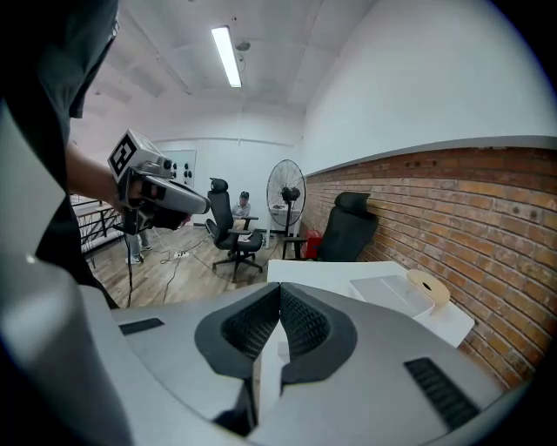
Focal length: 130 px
Q1. How far off is pixel (224, 179) from whoever took this picture in feet? Answer in JSON.
A1. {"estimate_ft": 9.2}

Q2. Checking: how far is pixel (202, 265) from my camera right now in feet? Answer in JSON.
A2. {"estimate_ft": 5.4}

Q3. Which is closer: pixel (365, 172), pixel (235, 271)? Answer in JSON.
A3. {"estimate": "pixel (365, 172)"}

Q4. Which is farther away in this picture, pixel (159, 184) or pixel (357, 272)? Answer in JSON.
A4. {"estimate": "pixel (357, 272)"}

Q5. How far is pixel (335, 169) from me, looking through this camera in feet? Answer in JSON.
A5. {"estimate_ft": 5.1}

